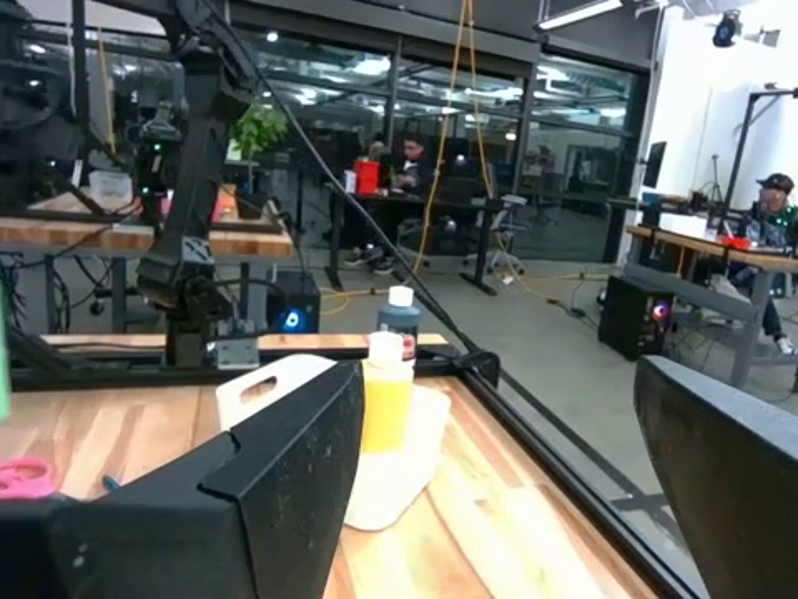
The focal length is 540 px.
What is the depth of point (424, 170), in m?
4.86
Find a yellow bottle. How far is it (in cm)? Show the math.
Position in the image: (388, 373)
Edges: (386, 452), (388, 334)
Apparent span = √((388 − 386)² + (452 − 334)²) = 118 px
Real span ≈ 9.7 cm
Depth = focal length × real span ÷ apparent span = 540 × 9.7 ÷ 118 = 44.4 cm
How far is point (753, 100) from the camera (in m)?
4.61
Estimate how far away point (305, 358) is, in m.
0.60
